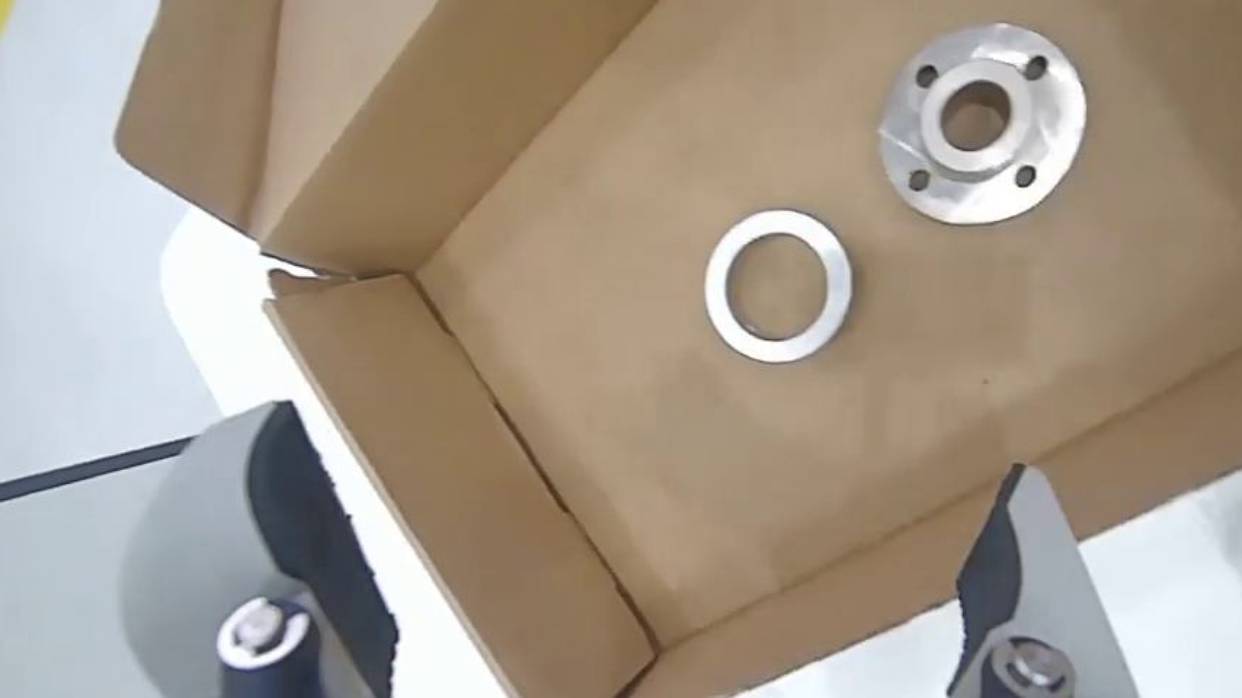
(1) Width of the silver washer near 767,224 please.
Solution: 5.0 centimetres
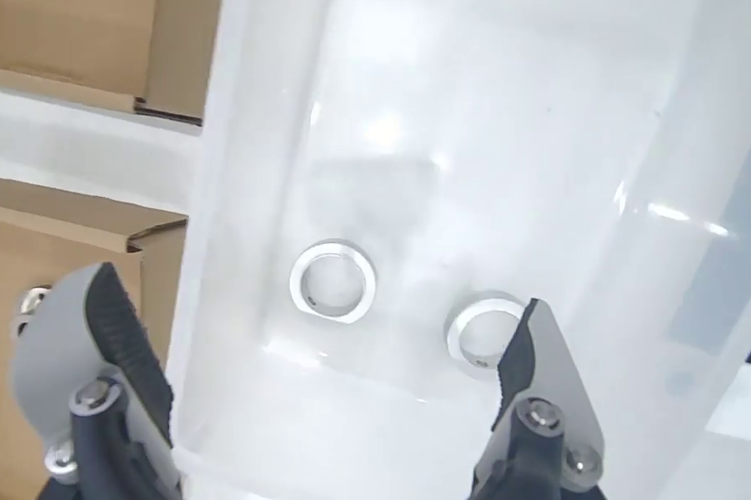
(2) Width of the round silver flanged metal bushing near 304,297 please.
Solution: 4.9 centimetres
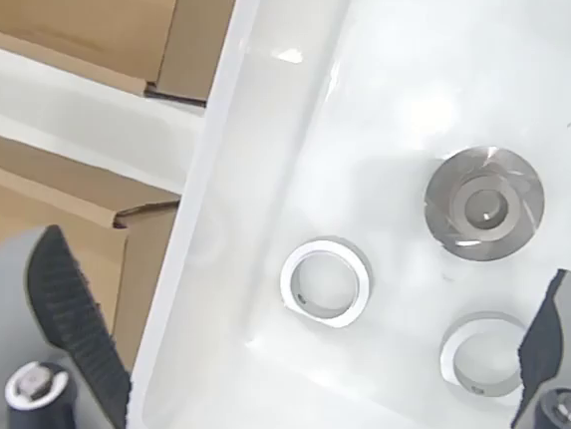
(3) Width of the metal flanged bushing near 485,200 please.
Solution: 5.5 centimetres
